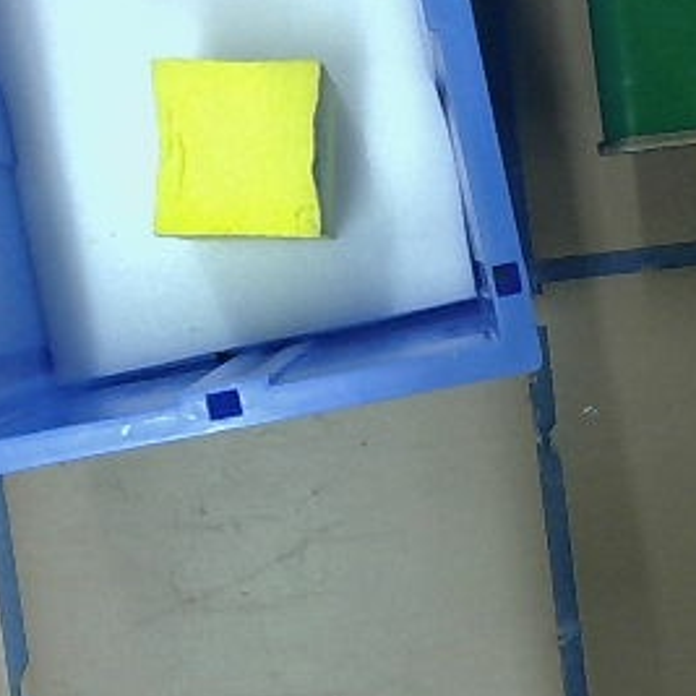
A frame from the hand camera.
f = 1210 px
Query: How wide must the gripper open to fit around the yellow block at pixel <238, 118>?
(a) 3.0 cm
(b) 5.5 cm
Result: (b) 5.5 cm
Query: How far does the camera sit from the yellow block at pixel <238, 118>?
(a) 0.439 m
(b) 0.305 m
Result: (a) 0.439 m
